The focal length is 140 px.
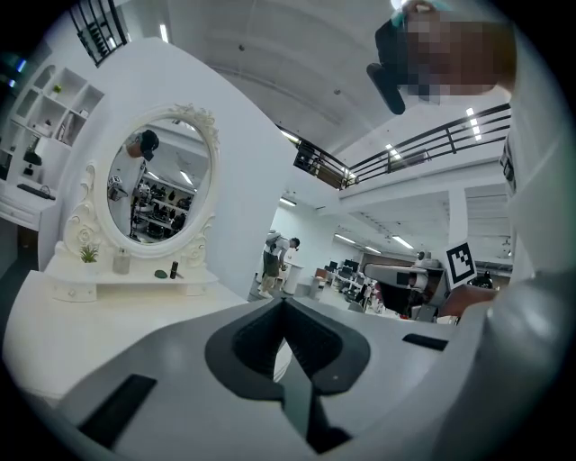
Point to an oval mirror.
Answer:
(162, 194)

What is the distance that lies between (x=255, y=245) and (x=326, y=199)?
261.8cm

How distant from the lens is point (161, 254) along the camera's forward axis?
18.26 inches

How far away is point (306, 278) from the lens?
4071mm

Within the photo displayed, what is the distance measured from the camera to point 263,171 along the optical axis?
105.0 cm

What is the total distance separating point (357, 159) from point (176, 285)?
5193 millimetres

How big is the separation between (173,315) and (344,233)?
487.8 centimetres

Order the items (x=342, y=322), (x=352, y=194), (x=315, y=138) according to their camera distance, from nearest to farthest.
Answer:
(x=342, y=322), (x=352, y=194), (x=315, y=138)

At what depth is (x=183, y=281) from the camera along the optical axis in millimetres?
485

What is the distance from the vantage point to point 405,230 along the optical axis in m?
3.234

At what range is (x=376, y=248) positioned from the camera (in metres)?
4.489

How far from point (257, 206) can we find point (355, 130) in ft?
13.914

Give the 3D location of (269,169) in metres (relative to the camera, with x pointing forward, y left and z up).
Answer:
(1.077, 0.142, 0.516)

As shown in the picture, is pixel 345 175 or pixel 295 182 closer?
pixel 295 182

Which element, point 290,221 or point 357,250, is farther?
point 357,250

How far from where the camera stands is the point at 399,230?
3409mm

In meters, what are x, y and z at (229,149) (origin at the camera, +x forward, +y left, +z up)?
(0.915, 0.438, 0.637)

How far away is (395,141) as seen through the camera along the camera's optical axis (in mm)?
2923

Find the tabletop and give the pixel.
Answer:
(98,310)
